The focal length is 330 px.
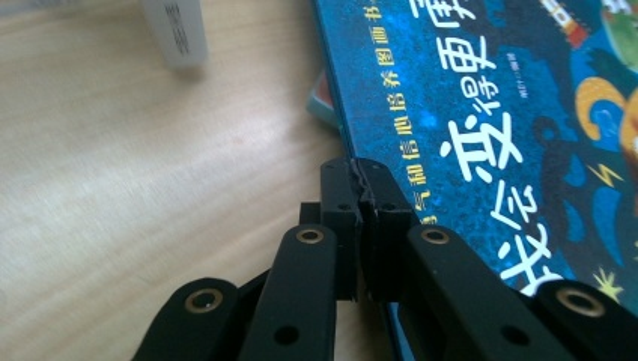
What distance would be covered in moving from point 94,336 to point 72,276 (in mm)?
20

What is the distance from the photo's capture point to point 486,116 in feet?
0.439

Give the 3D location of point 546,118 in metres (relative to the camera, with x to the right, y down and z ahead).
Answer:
(0.104, -0.029, 0.148)

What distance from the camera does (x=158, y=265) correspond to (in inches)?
4.31

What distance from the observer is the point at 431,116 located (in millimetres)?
123

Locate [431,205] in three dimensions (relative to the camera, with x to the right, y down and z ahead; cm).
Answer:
(3.8, 0.8, 11.0)

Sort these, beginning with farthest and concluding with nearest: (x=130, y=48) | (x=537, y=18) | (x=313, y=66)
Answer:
(x=537, y=18)
(x=313, y=66)
(x=130, y=48)

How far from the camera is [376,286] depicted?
0.083 metres

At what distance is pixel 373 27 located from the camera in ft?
0.416

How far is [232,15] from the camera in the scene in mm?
140

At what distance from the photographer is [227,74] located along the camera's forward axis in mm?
133

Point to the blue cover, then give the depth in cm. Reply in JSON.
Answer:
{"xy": [488, 113], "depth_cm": 13.4}

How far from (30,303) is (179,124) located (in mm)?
71

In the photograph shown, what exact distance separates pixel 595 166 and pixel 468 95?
0.241ft

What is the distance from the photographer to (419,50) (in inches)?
5.19

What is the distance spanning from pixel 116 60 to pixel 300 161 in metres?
0.078

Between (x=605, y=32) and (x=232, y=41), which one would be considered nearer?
(x=232, y=41)

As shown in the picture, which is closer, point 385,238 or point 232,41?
point 385,238
